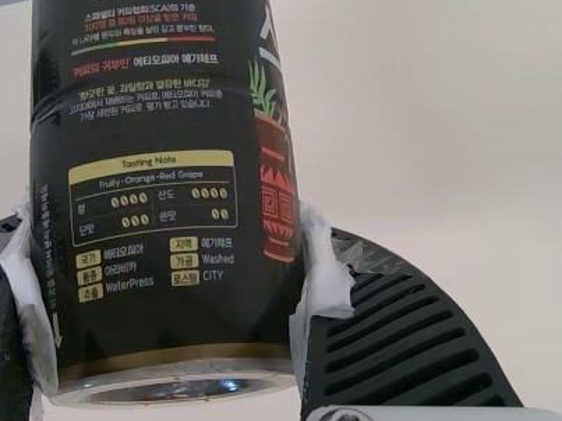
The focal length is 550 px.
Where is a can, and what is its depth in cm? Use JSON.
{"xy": [166, 236], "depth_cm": 9.7}
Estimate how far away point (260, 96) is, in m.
0.109
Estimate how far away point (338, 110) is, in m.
0.291
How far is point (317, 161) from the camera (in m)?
0.286
